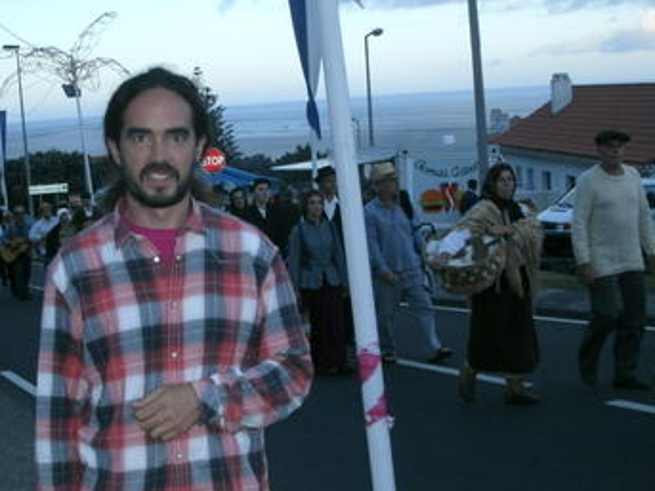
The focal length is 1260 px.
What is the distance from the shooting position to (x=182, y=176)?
2916mm

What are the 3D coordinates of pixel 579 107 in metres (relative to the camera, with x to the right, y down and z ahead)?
(10.20, -5.58, 52.54)

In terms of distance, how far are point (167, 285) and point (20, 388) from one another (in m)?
9.91

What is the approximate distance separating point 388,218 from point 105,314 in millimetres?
10070

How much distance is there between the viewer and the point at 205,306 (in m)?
2.85

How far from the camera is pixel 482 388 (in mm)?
10538

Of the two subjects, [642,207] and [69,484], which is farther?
[642,207]

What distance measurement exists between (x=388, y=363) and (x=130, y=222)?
949cm

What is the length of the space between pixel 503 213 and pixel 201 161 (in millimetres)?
6731

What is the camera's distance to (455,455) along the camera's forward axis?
808 cm

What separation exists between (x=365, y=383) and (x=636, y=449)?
11.8 feet

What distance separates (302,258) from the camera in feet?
40.6

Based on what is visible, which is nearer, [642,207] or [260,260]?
[260,260]

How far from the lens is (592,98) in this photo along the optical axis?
176 feet

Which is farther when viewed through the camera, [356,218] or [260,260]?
[356,218]

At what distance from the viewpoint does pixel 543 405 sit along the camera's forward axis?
31.5ft

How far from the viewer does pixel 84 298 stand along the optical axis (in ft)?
9.28

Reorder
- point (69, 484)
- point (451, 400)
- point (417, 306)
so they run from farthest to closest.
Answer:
point (417, 306) > point (451, 400) > point (69, 484)

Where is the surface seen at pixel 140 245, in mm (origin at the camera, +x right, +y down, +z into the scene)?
(-428, 0, 2873)

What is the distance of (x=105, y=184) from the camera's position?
3171 mm

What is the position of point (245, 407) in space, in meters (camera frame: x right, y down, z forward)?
(-0.18, 0.36, 2.82)

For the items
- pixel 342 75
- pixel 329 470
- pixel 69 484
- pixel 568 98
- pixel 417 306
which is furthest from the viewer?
pixel 568 98

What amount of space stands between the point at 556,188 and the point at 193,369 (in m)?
46.1
